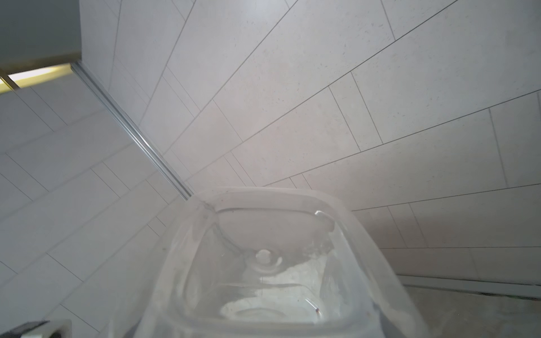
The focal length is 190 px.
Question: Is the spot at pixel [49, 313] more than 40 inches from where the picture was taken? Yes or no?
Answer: no

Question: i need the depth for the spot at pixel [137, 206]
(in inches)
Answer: 25.7 inches

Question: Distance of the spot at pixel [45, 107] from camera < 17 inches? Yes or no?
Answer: no

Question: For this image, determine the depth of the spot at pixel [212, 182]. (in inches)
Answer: 25.0 inches

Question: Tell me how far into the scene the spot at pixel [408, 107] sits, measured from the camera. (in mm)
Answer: 287 millimetres

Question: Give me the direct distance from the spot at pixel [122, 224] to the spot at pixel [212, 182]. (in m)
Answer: 0.316 metres

